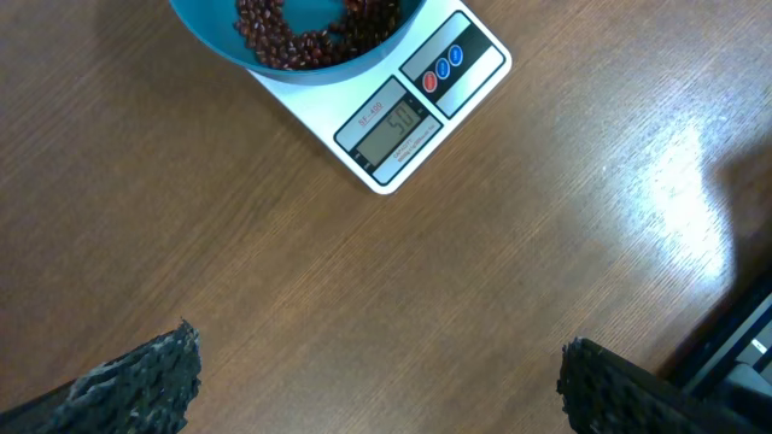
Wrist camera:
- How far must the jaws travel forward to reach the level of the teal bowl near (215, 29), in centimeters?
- Roughly 20.9cm ahead of the tips.
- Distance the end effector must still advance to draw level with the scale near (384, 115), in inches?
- The scale near (384, 115) is 9.2in ahead.
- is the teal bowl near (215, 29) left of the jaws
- Yep.
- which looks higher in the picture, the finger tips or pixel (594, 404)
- In the picture, the finger tips appear higher than pixel (594, 404).
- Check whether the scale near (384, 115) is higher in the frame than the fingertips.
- Yep.
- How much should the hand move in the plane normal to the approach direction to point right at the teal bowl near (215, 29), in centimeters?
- Go 11.1cm left and 7.1cm up.
